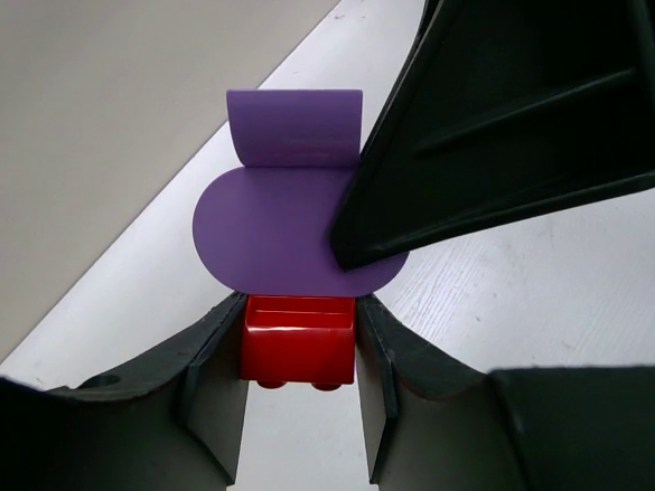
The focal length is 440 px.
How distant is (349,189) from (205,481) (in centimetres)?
7.7

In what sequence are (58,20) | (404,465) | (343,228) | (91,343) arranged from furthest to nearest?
1. (91,343)
2. (58,20)
3. (343,228)
4. (404,465)

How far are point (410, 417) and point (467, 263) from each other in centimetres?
46.4

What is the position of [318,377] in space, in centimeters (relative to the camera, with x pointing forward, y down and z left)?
(12.4, 3.8, 0.3)

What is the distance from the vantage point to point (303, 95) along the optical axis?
0.108 meters

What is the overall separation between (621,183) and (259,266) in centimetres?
9.4

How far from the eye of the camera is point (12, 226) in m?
0.484

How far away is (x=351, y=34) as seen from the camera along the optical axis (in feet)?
2.303

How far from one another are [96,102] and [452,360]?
535mm

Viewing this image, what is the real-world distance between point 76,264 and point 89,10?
1.027 feet

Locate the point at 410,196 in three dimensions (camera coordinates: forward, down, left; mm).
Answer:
(115, -13, -21)

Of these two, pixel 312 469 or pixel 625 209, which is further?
pixel 625 209

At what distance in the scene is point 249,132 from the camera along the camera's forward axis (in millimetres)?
112

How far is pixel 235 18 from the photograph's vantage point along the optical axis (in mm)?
591

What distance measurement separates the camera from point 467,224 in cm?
11.1

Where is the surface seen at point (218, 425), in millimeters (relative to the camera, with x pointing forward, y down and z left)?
(98, 41, 25)

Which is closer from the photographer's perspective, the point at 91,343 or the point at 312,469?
the point at 312,469

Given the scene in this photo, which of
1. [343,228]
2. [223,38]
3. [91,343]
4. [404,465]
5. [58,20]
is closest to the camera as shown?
[404,465]

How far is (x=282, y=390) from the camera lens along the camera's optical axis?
1.544ft

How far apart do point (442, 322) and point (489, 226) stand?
0.380 metres

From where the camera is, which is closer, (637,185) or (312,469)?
(637,185)

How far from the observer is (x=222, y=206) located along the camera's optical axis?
0.419ft

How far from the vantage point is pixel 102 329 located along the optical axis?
1.794ft
